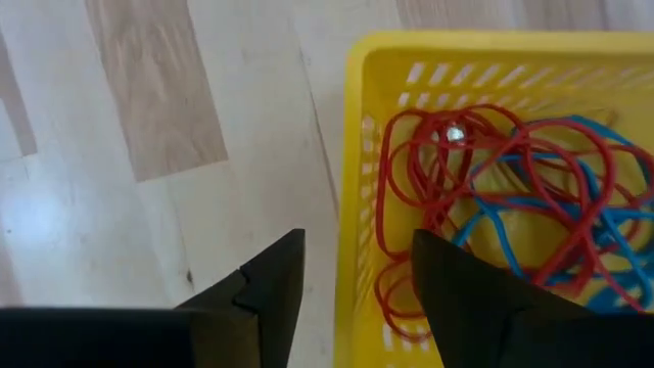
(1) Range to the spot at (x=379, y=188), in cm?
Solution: Estimated at 13.7 centimeters.
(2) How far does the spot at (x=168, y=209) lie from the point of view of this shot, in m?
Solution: I'd say 0.154 meters.
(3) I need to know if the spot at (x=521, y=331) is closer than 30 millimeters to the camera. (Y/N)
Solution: N
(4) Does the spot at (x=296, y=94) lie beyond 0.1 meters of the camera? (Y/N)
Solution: Y
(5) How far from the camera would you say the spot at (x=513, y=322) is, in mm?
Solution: 57 millimeters or so.
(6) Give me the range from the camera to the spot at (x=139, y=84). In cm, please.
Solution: Roughly 15.0 centimeters from the viewpoint.
